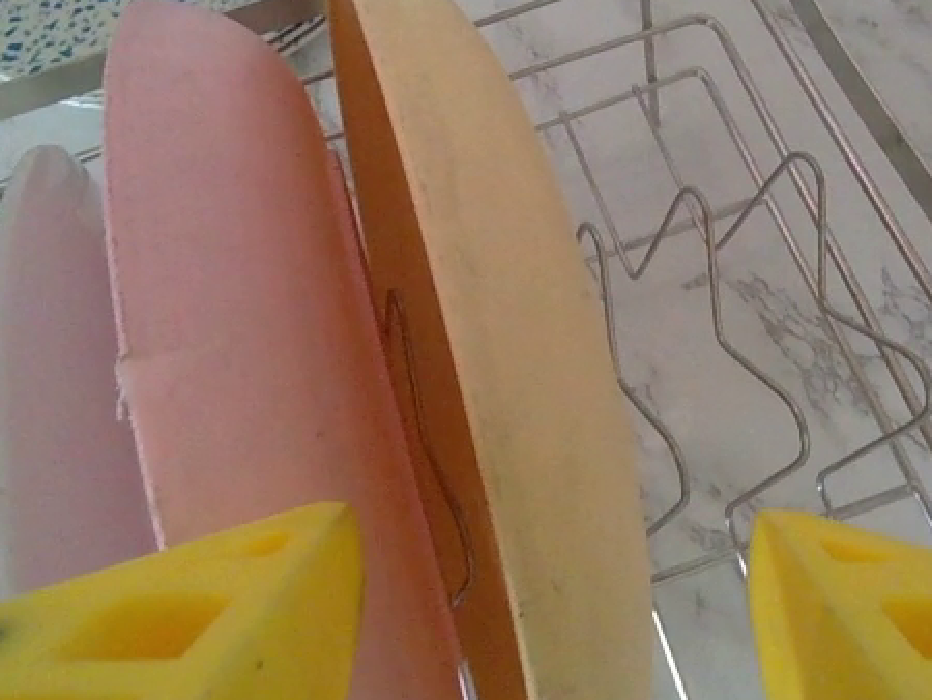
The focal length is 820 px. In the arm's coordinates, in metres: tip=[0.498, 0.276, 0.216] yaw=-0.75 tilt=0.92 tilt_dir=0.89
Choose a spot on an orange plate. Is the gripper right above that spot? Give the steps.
Orange plate: at (487, 351)
Spot straight below the gripper: (563, 557)
Error right in the image ≈ -0.008 m
Error up in the image ≈ 0.024 m
Image right, in the arm's axes = (cos(yaw), sin(yaw)) = (cos(-0.75), sin(-0.75)) = (0.732, -0.682)
Image up, in the arm's axes = (-sin(yaw), cos(yaw)) = (0.682, 0.732)
Move = error right · image right + error up · image up = -0.008 · (0.732, -0.682) + 0.024 · (0.682, 0.732) = (0.011, 0.023) m
New position = tip + move = (0.498, 0.276) + (0.011, 0.023) = (0.509, 0.299) m
Length of the move = √(0.011² + 0.023²) = 0.025 m
Lined up (within 0.02 m)? 0.025 ≥ 0.02, so no
